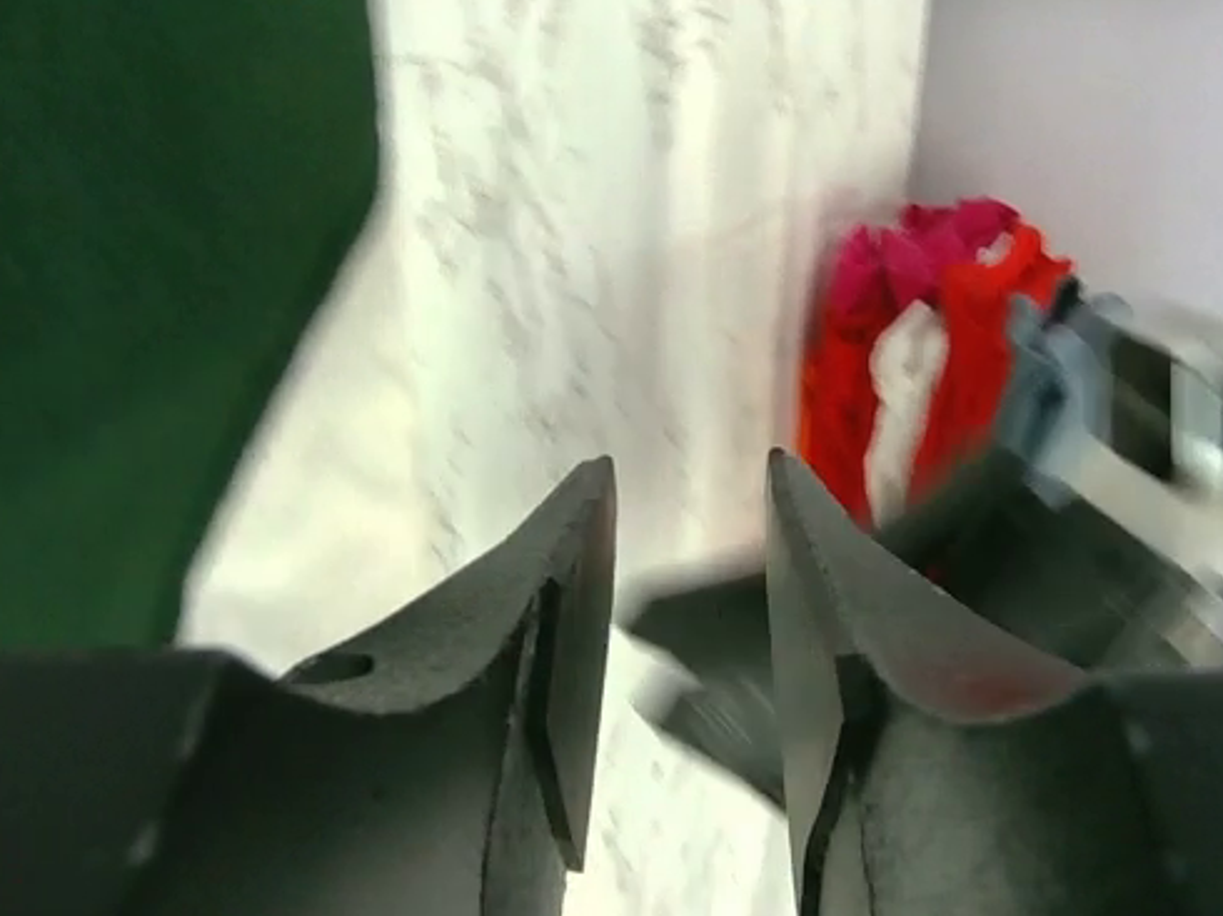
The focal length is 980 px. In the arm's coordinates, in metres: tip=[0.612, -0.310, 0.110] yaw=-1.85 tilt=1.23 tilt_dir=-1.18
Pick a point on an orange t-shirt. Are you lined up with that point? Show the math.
Orange t-shirt: at (977, 288)
Spot straight below the gripper: (257, 399)
Gap right in the image ≈ 0.344 m
Gap up in the image ≈ -0.035 m, after correcting for the viewing angle (in raw pixels, the point is above the landing spot)
Image right, in the arm's axes = (cos(yaw), sin(yaw)) = (cos(-1.85), sin(-1.85)) = (-0.276, -0.961)
Image up, in the arm's axes = (-sin(yaw), cos(yaw)) = (0.961, -0.276)
Move = gap right * image right + gap up * image up = 0.344 * (-0.276, -0.961) + (-0.035) * (0.961, -0.276) = (-0.129, -0.321) m
New position = tip + move = (0.612, -0.310) + (-0.129, -0.321) = (0.483, -0.631) m
Distance to move = sqrt((-0.129)^2 + (-0.321)^2) = 0.346 m
Lined up (within 0.02 m)? 0.346 >= 0.02, so no
